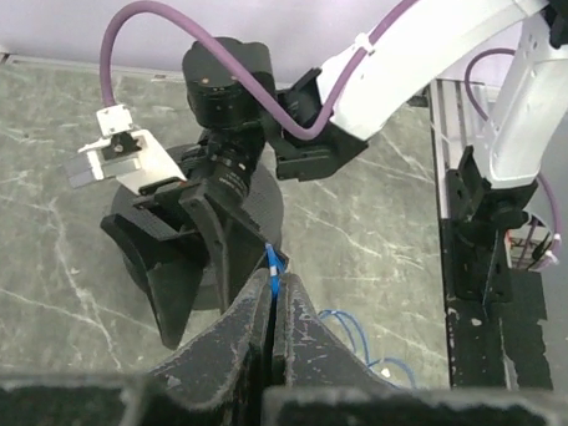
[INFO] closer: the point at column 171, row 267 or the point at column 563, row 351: the point at column 171, row 267
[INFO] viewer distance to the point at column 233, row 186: 43.4 centimeters
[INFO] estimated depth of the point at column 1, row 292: 63.7 centimeters
